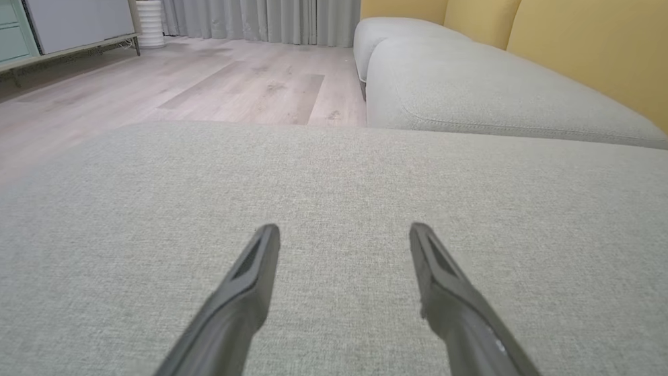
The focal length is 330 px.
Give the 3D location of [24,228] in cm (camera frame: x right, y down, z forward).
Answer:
(-22.3, 2.9, 23.2)

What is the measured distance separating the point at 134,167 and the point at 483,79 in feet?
2.33

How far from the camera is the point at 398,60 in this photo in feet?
3.28

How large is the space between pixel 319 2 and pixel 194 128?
3369 millimetres

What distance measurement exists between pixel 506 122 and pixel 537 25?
3.106 feet

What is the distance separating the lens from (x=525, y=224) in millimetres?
236

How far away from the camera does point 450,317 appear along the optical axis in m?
0.08

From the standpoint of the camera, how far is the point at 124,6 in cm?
237.4

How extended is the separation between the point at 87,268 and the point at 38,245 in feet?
0.17

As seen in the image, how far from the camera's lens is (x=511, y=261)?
0.667 feet

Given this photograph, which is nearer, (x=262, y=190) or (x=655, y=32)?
(x=262, y=190)

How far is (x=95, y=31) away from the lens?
6.906 feet

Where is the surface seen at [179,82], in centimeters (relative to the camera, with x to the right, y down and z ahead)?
(-90.7, -61.9, 197.5)

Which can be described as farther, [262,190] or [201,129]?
[201,129]

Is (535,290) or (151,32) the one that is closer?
(535,290)

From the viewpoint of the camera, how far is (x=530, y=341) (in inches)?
6.27

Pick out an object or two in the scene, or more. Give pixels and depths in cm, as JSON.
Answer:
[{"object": "low cabinet", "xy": [13, 24], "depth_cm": 156.7}]

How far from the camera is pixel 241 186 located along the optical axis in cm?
27.4
